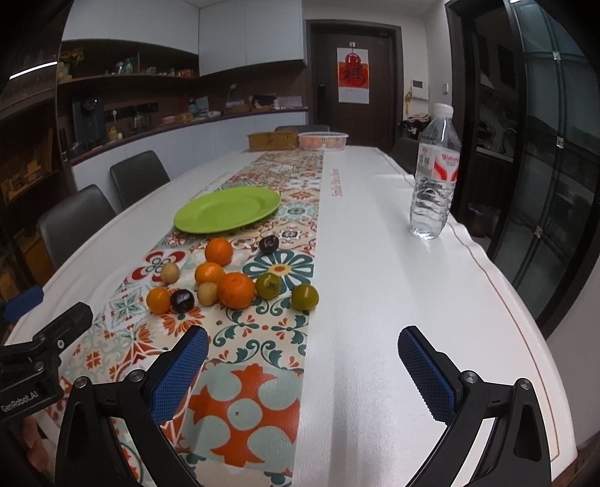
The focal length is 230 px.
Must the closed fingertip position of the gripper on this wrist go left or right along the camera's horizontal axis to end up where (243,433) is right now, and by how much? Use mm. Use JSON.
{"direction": "left", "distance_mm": 46}

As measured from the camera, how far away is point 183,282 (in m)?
0.278

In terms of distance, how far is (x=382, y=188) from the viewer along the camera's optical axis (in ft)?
1.822

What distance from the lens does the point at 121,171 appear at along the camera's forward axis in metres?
0.857

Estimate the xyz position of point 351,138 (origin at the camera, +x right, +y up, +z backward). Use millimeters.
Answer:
(520, 1318, -2262)

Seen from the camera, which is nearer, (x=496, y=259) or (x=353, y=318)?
(x=353, y=318)

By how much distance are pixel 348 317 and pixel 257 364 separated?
102 millimetres

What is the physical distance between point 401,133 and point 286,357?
2.497 m

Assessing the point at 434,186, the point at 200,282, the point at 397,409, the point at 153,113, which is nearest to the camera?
the point at 397,409

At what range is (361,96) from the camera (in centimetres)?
196.2

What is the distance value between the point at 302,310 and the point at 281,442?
13.6cm

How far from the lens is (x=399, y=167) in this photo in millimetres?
778

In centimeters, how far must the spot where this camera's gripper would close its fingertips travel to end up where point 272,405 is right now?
8.7

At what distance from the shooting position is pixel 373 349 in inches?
7.67

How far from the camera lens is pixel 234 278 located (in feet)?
0.764

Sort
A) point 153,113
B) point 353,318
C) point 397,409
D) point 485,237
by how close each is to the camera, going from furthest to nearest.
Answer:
point 485,237 → point 153,113 → point 353,318 → point 397,409

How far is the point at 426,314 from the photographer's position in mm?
224

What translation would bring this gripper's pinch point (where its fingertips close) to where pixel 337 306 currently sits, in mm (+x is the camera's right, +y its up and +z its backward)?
(35, -15, -112)

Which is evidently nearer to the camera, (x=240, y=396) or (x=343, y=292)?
(x=240, y=396)

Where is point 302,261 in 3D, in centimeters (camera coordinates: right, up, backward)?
(-0.2, -0.4, -30.8)

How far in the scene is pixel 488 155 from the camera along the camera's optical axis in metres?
1.445

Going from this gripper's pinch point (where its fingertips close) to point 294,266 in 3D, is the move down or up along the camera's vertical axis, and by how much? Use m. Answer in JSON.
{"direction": "up", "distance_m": 0.026}

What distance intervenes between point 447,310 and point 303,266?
0.187 meters

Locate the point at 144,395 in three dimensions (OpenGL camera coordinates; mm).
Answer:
(-53, -46, -53)

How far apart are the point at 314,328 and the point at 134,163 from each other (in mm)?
1325

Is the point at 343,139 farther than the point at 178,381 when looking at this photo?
Yes

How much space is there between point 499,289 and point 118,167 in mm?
1469
